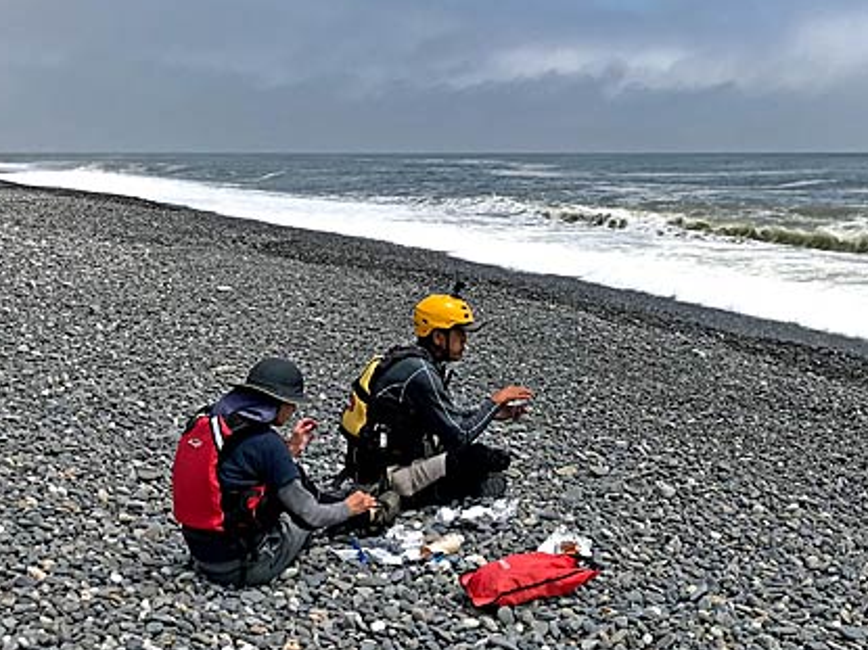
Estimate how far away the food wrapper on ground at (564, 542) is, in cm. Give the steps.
Opposite edges: (537, 547), (592, 554)
Real size ≈ 35.9 cm
Apparent size = √((592 - 537)² + (554 - 547)²) = 55 px
Focal length ≈ 1040 px
Distance from the camera = focal length × real size / apparent size = 1040 × 35.9 / 55 = 678.8 cm
